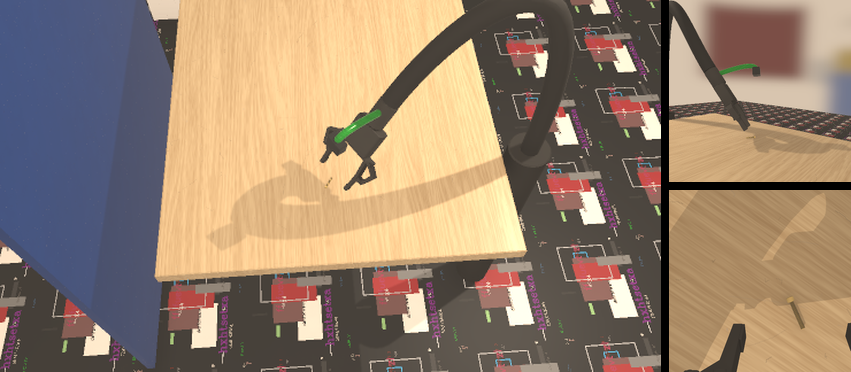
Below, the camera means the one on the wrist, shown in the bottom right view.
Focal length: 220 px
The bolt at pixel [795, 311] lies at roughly 17.2 centimetres from the camera.
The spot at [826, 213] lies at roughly 18.5 centimetres from the camera.
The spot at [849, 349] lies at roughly 17.4 centimetres from the camera.
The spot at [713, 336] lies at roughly 17.3 centimetres from the camera.
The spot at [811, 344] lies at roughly 17.4 centimetres from the camera.
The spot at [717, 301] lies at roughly 17.6 centimetres from the camera.
